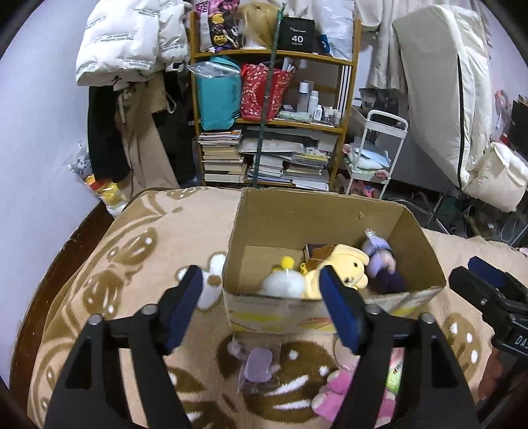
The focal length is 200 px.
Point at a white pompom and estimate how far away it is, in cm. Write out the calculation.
Position in the image: (283, 285)
Opposite edges: (262, 282), (305, 284)
Span in pixels = sqrt((305 - 262)^2 + (284 - 282)^2) = 43 px
Actual span: about 4.9 cm
Depth = focal length * actual span / span in pixels = 200 * 4.9 / 43 = 22.8 cm
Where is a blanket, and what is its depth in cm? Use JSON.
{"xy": [115, 280], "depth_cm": 25.6}
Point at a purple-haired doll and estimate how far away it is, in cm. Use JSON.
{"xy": [379, 260], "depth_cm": 24.3}
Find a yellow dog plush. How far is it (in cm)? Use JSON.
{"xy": [346, 264], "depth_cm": 22.8}
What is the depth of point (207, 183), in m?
1.067
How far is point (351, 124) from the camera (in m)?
0.856
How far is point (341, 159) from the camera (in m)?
0.894
